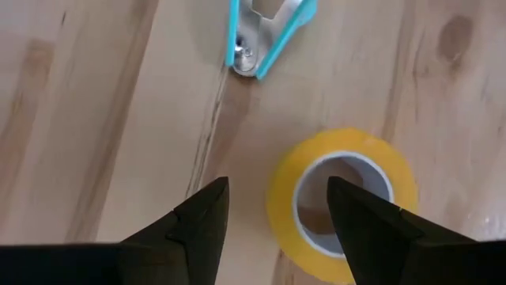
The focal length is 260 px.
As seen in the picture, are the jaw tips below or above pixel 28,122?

The jaw tips appear below pixel 28,122 in the picture.

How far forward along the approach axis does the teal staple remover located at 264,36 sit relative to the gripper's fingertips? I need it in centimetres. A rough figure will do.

Around 4 centimetres forward.

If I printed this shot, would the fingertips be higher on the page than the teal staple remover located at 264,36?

No.

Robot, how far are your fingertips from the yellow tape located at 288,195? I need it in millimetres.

I estimate 8 millimetres.

